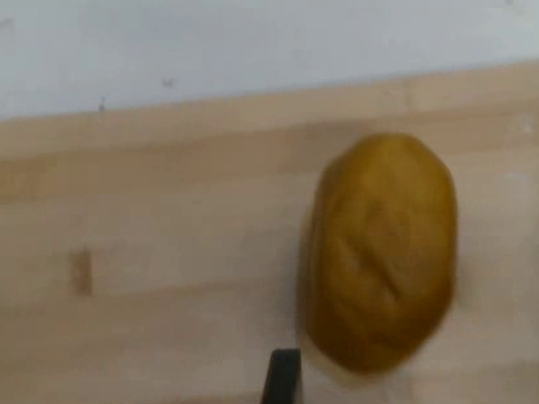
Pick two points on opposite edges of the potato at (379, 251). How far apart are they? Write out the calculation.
Real span ≈ 8.9 cm
Edges: (367, 376), (391, 133)
Span in pixels = √((391 − 367)² + (376 − 133)²) = 244 px
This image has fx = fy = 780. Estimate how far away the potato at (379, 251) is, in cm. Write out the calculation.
Depth = focal length × real span ÷ span in pixels = 780 × 8.9 ÷ 244 = 28.5 cm
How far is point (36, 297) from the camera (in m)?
0.322
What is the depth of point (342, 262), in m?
0.269
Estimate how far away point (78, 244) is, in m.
0.332
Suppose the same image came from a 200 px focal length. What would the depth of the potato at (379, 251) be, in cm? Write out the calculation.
Depth = focal length × real span ÷ span in pixels = 200 × 8.9 ÷ 244 = 7.3 cm
